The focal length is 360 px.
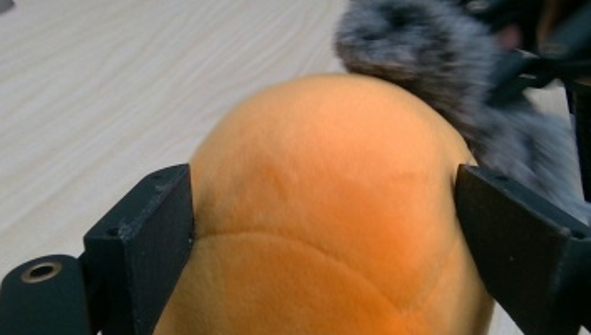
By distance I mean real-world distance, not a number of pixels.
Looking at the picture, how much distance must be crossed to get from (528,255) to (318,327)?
45 mm

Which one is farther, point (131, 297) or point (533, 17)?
point (533, 17)

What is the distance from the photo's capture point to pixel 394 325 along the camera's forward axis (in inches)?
3.08

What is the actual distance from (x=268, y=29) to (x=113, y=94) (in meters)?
0.165

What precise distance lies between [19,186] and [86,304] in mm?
190

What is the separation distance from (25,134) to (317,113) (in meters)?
0.221

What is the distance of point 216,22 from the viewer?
0.355 m

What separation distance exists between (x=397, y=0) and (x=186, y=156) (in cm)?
15.5

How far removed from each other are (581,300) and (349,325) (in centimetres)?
4.4

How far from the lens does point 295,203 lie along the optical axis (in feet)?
0.278

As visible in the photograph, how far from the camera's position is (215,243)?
89 millimetres

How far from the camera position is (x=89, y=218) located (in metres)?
0.190

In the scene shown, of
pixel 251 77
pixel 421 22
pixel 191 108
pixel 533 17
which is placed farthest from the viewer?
pixel 251 77

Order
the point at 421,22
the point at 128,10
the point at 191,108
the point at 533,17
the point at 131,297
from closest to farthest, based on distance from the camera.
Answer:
the point at 131,297 → the point at 421,22 → the point at 533,17 → the point at 191,108 → the point at 128,10

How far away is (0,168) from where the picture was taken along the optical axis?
20.5cm

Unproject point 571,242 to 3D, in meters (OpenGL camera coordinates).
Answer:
(0.048, -0.013, -0.064)

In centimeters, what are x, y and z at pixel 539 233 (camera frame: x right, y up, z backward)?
(4.7, -1.3, -7.0)

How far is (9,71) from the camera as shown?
26.7 centimetres

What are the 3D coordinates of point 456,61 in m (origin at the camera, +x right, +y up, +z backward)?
(0.054, 0.036, -0.123)

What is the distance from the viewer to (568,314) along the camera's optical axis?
2.69 inches

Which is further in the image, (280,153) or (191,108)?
(191,108)

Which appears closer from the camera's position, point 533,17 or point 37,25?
point 533,17

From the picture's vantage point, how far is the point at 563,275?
6.6cm
